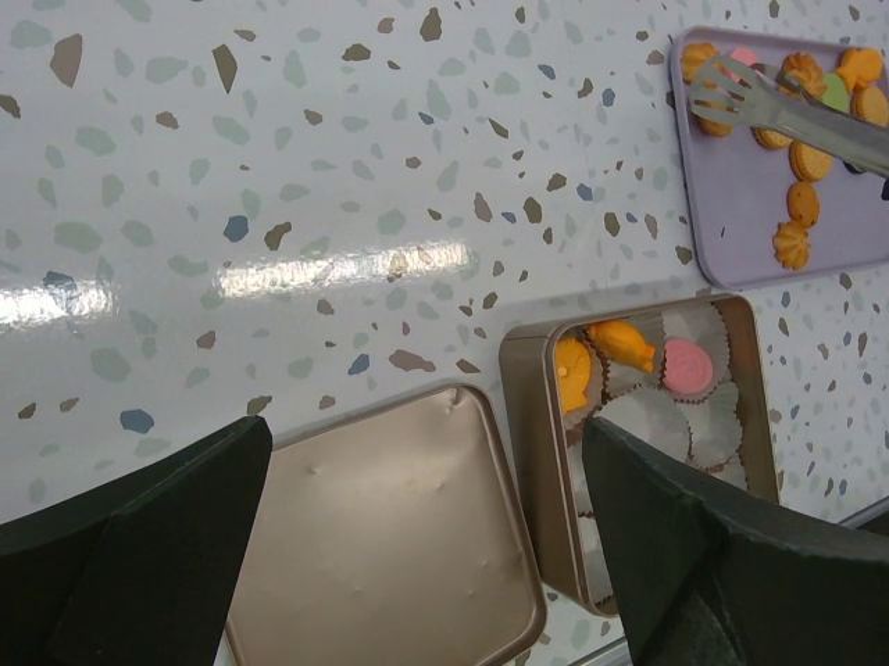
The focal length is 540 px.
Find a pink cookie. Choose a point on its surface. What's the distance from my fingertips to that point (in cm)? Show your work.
Where the fingertips would meet: at (423, 427), depth ≈ 14.8 cm
Pink cookie: at (686, 361), depth ≈ 40.9 cm
Ahead = object depth − fingertip depth = 40.9 − 14.8 = 26.1 cm
Right of the fingertips ≈ 18.5 cm
Down from the fingertips ≈ -0.6 cm
Distance = √(ahead² + right² + down²) = √(26.1² + 18.5² + (-0.6)²) = 32.0 cm
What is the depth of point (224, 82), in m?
0.298
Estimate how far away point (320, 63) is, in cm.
32.1
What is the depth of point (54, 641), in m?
0.067
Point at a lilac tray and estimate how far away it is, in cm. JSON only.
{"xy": [739, 181], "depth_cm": 47.0}
